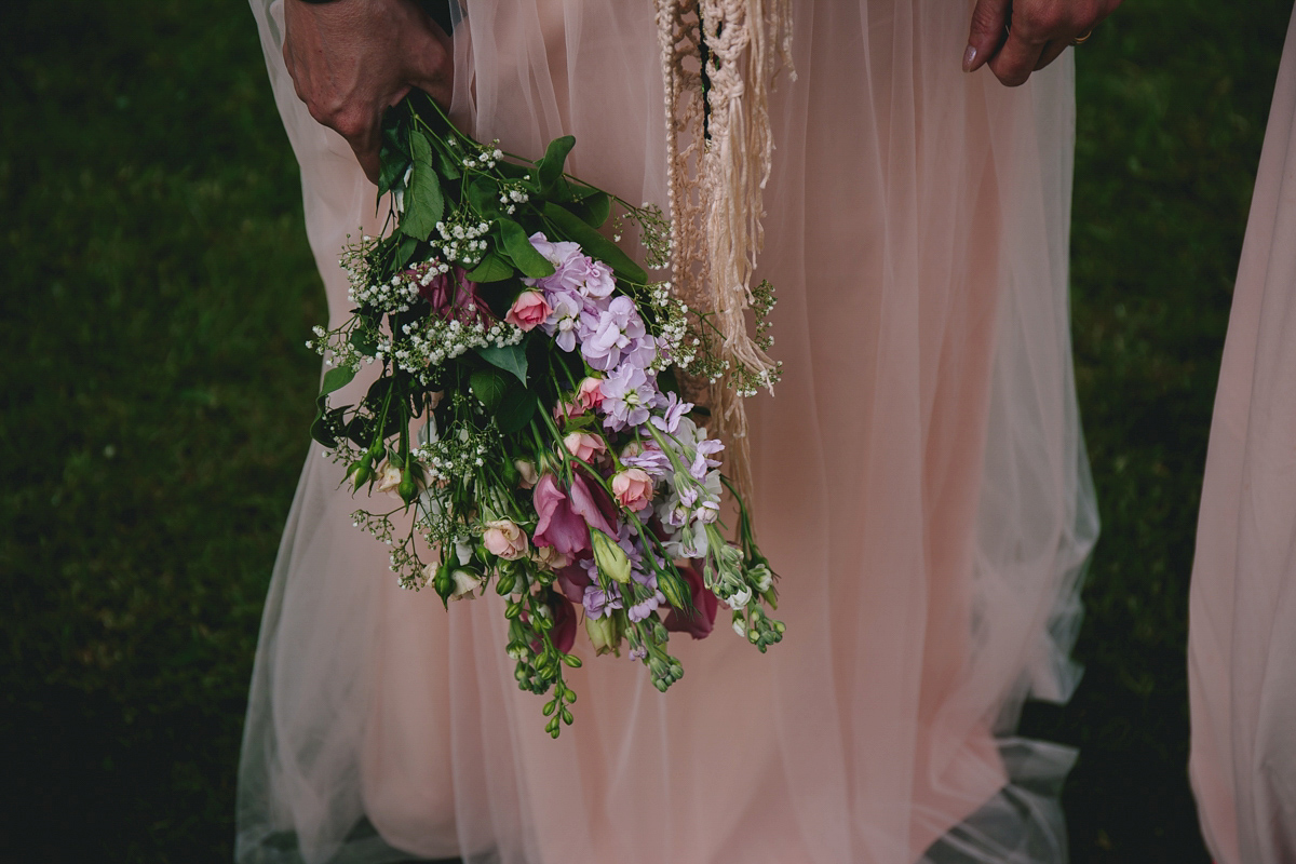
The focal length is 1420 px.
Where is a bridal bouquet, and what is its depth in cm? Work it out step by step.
Pixel: (537, 408)
Opposite edges: (396, 108), (661, 688)
Apparent size = √((661 − 396)² + (688 − 108)²) = 638 px
Physical size ≈ 37.2 cm
Depth = focal length × physical size ÷ apparent size = 1420 × 37.2 ÷ 638 = 82.8 cm
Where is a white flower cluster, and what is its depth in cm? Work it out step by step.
Pixel: (443, 342)
Opposite edges: (376, 355), (518, 328)
Apparent size = √((518 − 376)² + (355 − 328)²) = 145 px
Physical size ≈ 8.2 cm
Depth = focal length × physical size ÷ apparent size = 1420 × 8.2 ÷ 145 = 80.3 cm
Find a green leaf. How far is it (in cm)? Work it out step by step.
Pixel: (595, 242)
Opposite edges: (544, 205), (646, 283)
Apparent size = √((646 − 544)² + (283 − 205)²) = 128 px
Physical size ≈ 7.6 cm
Depth = focal length × physical size ÷ apparent size = 1420 × 7.6 ÷ 128 = 84.3 cm
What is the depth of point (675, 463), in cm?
79.8
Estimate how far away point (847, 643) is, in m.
1.109
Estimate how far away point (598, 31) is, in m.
0.854
